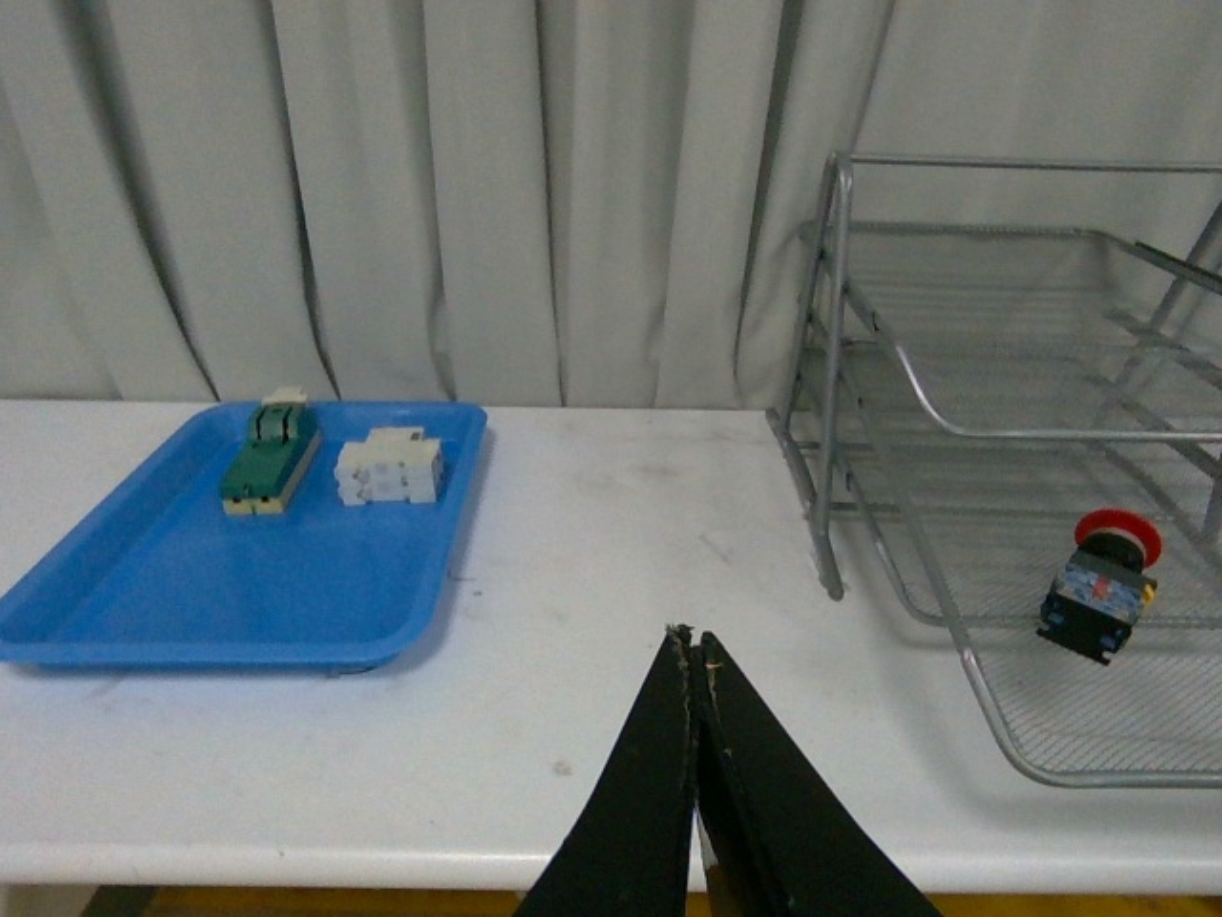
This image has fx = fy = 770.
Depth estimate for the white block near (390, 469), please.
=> 59.7cm
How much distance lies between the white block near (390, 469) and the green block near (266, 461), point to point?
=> 10.5cm
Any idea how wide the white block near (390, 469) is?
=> 8.1cm
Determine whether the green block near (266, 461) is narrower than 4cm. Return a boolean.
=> False
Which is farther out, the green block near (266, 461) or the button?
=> The green block
